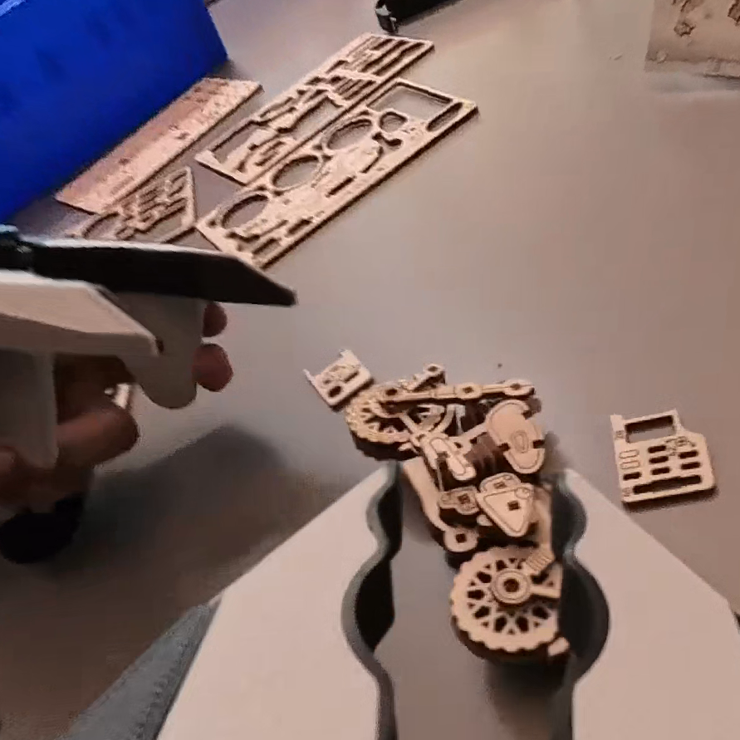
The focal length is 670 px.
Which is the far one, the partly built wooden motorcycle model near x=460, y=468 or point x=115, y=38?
Point x=115, y=38, by depth.

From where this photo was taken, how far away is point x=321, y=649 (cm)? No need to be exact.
8cm.

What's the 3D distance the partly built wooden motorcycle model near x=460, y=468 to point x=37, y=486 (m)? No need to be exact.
I'd say 0.17m.

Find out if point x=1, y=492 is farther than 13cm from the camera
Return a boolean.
true

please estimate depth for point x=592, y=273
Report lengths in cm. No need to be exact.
About 28cm from the camera.

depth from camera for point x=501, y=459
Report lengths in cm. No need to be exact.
Approximately 20cm.

